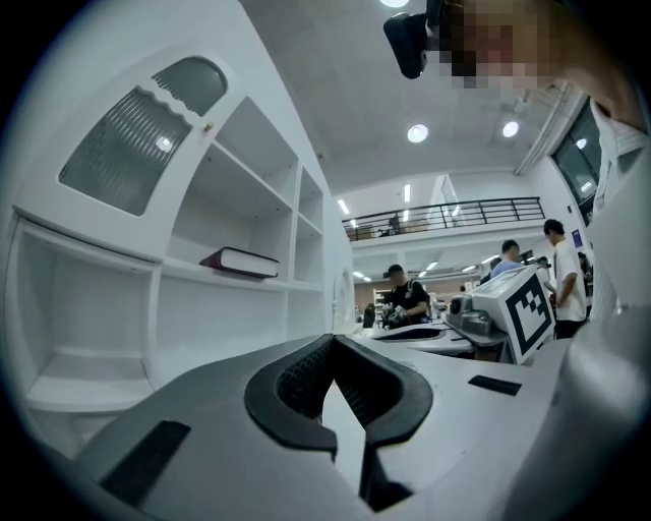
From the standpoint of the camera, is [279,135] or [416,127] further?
[416,127]

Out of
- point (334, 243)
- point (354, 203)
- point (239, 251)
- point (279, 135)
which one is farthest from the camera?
point (354, 203)

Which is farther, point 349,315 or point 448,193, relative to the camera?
point 448,193

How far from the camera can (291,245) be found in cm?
59.5

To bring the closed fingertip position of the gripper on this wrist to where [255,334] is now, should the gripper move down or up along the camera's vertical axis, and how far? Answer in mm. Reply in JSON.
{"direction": "down", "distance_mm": 301}

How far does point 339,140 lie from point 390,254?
3429 millimetres

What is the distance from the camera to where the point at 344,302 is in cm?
193.3

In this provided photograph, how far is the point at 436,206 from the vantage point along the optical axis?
138.40 inches

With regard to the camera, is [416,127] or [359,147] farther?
[359,147]

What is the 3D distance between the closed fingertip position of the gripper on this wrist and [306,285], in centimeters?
56.8

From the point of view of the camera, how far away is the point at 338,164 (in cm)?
432.1

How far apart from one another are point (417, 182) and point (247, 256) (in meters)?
5.746

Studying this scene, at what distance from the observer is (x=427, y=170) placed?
3.456 metres

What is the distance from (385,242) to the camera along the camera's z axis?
12.483 ft

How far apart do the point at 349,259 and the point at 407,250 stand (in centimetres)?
205.9

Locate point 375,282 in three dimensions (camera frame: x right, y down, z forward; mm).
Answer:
(1879, 897, 6030)

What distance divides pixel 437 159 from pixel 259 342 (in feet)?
17.511

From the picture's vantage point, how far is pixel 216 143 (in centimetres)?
29.5

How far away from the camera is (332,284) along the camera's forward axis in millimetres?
1595

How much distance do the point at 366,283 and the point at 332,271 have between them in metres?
4.888

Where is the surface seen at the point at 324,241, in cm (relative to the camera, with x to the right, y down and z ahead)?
(-2.4, -10.9, 90.4)

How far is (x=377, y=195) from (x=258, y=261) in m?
5.474

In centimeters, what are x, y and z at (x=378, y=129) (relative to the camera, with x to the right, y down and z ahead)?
(129.9, -341.1, 322.6)

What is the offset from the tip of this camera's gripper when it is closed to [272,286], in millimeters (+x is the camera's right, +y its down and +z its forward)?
(-202, 37, 395)

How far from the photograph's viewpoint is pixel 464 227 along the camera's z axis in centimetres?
286.9

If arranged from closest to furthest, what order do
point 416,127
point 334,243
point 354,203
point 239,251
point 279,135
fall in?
1. point 239,251
2. point 279,135
3. point 334,243
4. point 416,127
5. point 354,203

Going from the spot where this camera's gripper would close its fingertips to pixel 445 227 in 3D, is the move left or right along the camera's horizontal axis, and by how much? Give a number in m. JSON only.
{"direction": "right", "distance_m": 2.924}
